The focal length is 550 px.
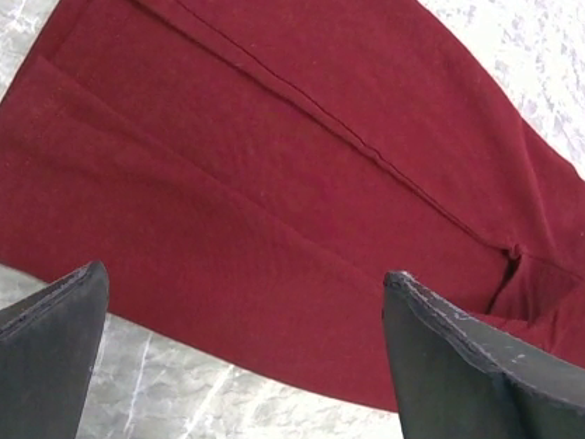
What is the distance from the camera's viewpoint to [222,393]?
30.8cm

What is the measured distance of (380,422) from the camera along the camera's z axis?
1.254 ft

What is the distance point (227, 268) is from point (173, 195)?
0.051 metres

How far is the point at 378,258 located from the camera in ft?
1.209

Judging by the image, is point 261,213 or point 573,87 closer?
point 261,213

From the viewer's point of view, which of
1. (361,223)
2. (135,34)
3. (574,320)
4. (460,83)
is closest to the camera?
(135,34)

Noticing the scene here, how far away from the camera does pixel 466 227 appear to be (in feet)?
1.369

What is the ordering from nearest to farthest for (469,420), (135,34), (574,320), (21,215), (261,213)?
(469,420)
(21,215)
(135,34)
(261,213)
(574,320)

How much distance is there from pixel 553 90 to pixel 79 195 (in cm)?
42.0

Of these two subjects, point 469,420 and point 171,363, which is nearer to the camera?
point 469,420

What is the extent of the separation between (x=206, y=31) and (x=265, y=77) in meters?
0.042

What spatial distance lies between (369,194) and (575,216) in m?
0.251

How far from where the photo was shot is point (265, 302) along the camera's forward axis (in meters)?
0.317

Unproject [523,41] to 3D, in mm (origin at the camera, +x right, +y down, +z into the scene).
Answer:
(192, -148, 463)

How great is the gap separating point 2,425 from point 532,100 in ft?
1.572

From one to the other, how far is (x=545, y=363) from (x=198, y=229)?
0.730ft

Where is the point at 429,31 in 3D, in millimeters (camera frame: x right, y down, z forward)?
(95, -130, 382)

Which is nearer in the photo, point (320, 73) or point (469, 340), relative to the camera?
point (469, 340)

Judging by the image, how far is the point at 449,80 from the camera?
399 mm

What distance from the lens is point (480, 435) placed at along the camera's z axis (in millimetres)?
84

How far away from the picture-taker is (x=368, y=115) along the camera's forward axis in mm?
356

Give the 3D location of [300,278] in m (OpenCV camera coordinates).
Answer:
(0.005, 0.035, 0.331)

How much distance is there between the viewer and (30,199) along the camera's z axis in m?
0.240
